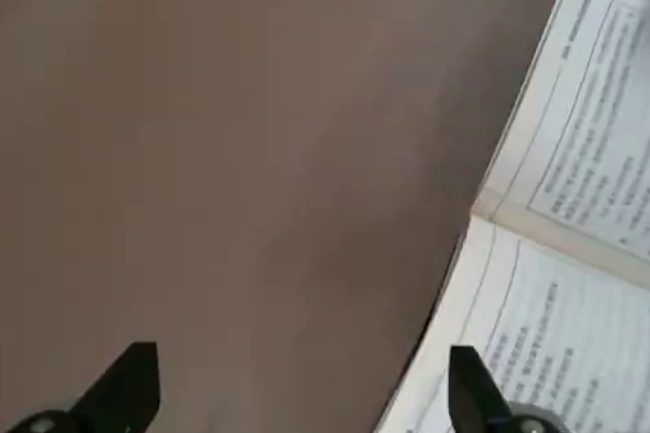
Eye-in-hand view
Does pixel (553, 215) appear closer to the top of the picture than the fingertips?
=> yes
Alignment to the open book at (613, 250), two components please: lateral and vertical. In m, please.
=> 0.140 meters to the right, 0.013 meters up
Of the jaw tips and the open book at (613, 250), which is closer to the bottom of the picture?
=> the jaw tips
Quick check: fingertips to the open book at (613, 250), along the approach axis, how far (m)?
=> 0.083 meters
